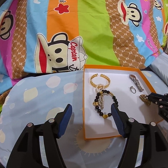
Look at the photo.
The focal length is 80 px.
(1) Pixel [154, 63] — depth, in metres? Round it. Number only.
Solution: 0.28
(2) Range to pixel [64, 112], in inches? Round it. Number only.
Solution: 4
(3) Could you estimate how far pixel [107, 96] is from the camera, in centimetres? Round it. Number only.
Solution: 19
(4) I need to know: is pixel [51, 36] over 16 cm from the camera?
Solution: Yep.
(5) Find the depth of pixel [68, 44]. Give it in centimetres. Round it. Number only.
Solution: 28
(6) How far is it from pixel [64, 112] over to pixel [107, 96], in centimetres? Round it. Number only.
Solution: 13
